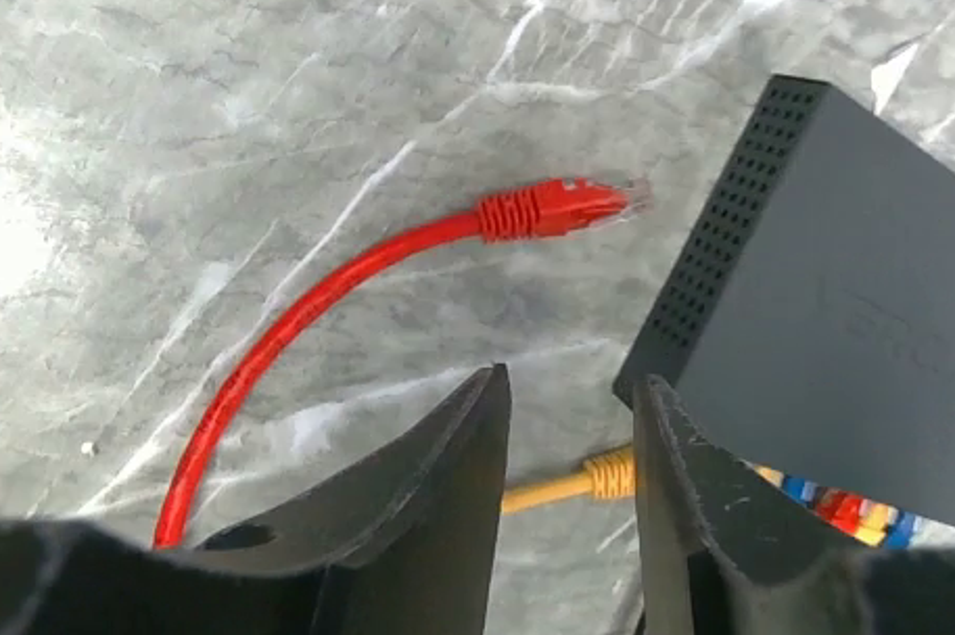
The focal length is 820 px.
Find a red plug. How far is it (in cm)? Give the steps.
Location: (554, 207)
Opposite edges: (559, 181), (565, 233)
Size in pixels = sqrt((565 - 559)^2 + (233 - 181)^2) = 52 px
True size: about 1.3 cm
Distance = focal length * true size / size in pixels = 820 * 1.3 / 52 = 20.5 cm
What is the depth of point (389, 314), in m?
0.200
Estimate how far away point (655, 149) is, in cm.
21.6
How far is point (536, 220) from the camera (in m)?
0.203
